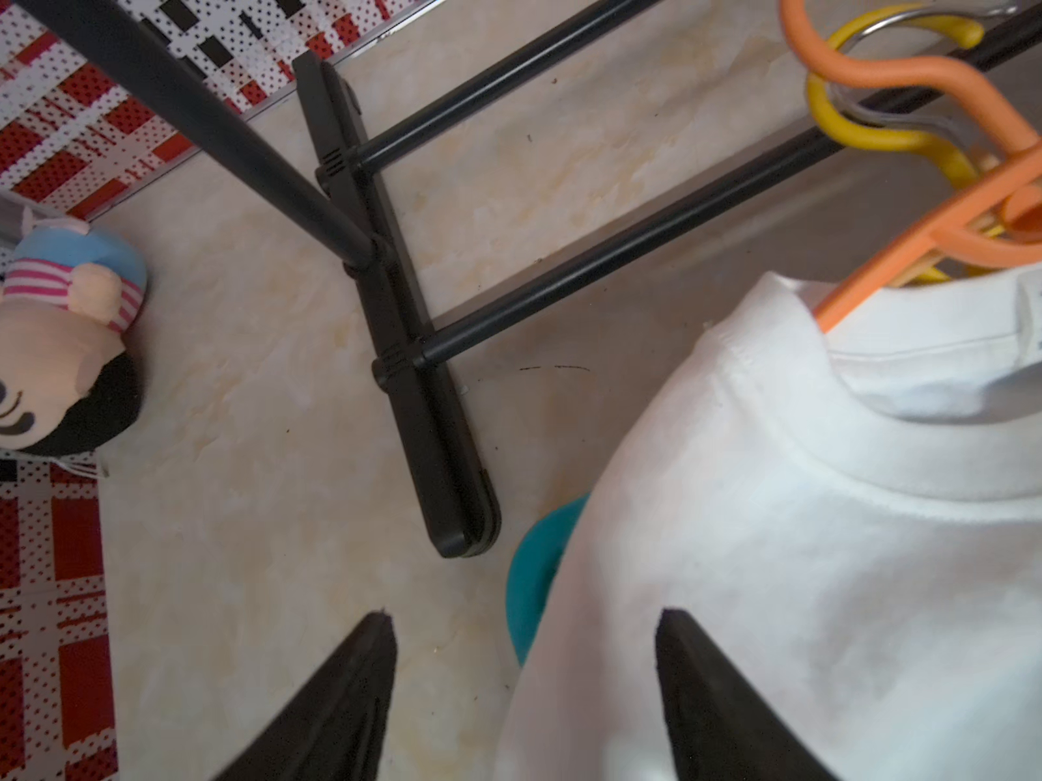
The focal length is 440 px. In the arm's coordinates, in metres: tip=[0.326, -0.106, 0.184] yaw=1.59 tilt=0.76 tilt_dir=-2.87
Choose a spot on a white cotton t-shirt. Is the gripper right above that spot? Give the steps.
White cotton t-shirt: pixel (873, 492)
Where the gripper would land: (552, 601)
Offset right in the image: about 0.092 m
Offset up in the image: about 0.028 m
Image right, in the arm's axes = (cos(yaw), sin(yaw)) = (cos(1.59), sin(1.59)) = (-0.019, 1.000)
Image up, in the arm's axes = (-sin(yaw), cos(yaw)) = (-1.000, -0.019)
Move = offset right * image right + offset up * image up = 0.092 * (-0.019, 1.000) + 0.028 * (-1.000, -0.019) = (-0.030, 0.091) m
Target = tip + move = (0.326, -0.106) + (-0.030, 0.091) = (0.296, -0.015) m
Distance to move = sqrt((-0.030)^2 + 0.091^2) = 0.096 m
Lined up (within 0.02 m)? 0.096 >= 0.02, so no
